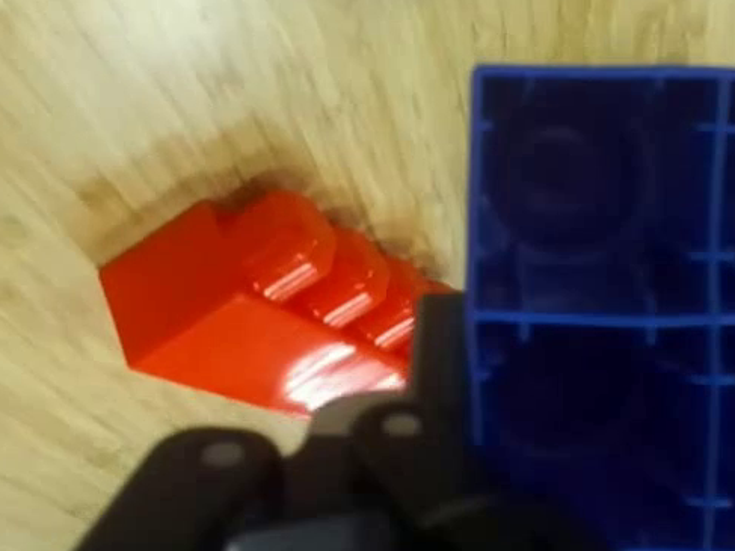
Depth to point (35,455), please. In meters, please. 0.389
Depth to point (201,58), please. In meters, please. 0.245
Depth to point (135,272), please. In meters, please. 0.297
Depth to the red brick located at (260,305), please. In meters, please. 0.288
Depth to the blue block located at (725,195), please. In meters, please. 0.131
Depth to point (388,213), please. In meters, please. 0.332
